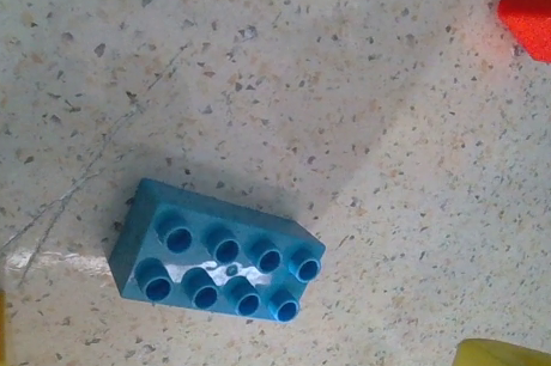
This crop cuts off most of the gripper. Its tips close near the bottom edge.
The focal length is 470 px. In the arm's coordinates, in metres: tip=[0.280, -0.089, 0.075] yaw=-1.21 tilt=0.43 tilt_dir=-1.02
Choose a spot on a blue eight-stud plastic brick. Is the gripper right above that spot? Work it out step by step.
Blue eight-stud plastic brick: pixel (218, 262)
Spot straight below the gripper: (152, 252)
Offset right in the image ~ 0.018 m
Offset up in the image ~ -0.005 m
Image right, in the arm's axes = (cos(yaw), sin(yaw)) = (cos(-1.21), sin(-1.21)) = (0.353, -0.936)
Image up, in the arm's axes = (-sin(yaw), cos(yaw)) = (0.936, 0.353)
Move = offset right * image right + offset up * image up = 0.018 * (0.353, -0.936) + (-0.005) * (0.936, 0.353) = (0.002, -0.019) m
Goal = tip + move = (0.280, -0.089) + (0.002, -0.019) = (0.282, -0.108) m
Distance to move = sqrt(0.002**2 + (-0.019)**2) = 0.019 m
Lined up (within 0.02 m)? 0.019 < 0.02, so yes
